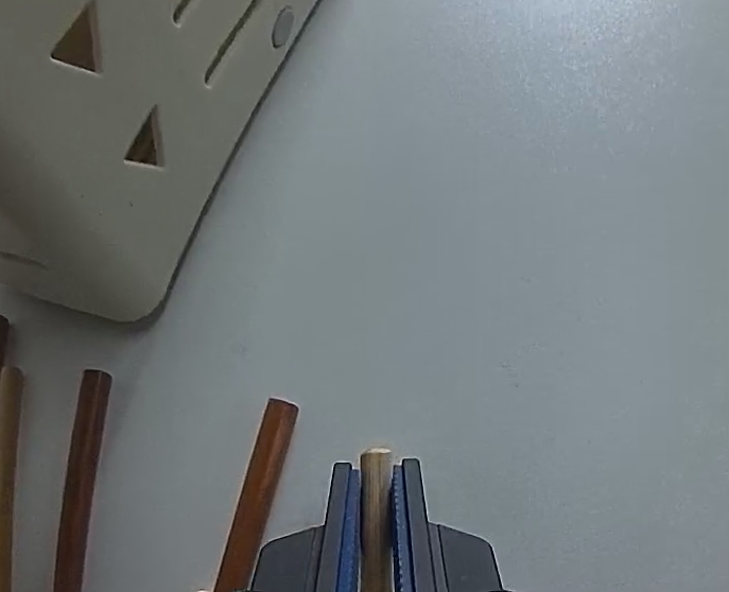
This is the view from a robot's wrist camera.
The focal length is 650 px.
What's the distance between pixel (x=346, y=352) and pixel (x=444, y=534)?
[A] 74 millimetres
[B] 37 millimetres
[A] 74 millimetres
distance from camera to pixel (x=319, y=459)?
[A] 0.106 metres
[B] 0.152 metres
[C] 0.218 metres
[B] 0.152 metres
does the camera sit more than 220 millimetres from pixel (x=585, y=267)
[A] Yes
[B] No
[B] No
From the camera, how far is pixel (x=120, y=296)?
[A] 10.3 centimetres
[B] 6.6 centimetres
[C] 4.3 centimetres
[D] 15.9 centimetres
[D] 15.9 centimetres
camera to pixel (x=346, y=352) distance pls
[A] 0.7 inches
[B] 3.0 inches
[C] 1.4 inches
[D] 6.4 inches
[D] 6.4 inches
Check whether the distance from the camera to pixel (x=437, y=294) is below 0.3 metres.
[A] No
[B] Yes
[B] Yes
